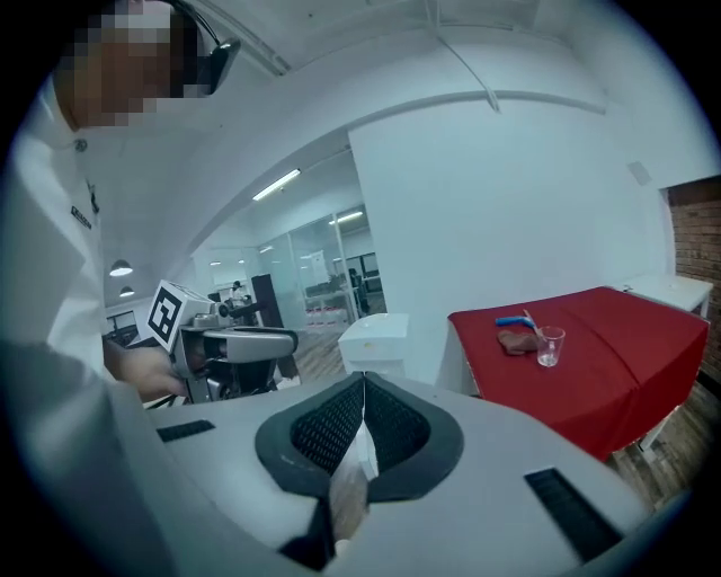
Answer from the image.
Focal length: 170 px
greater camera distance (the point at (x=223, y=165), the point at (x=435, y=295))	point at (x=223, y=165)
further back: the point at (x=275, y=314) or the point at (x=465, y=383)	point at (x=275, y=314)
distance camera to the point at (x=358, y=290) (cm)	406.6
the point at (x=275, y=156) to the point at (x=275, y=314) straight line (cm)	150.1
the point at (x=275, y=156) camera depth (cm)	113.3
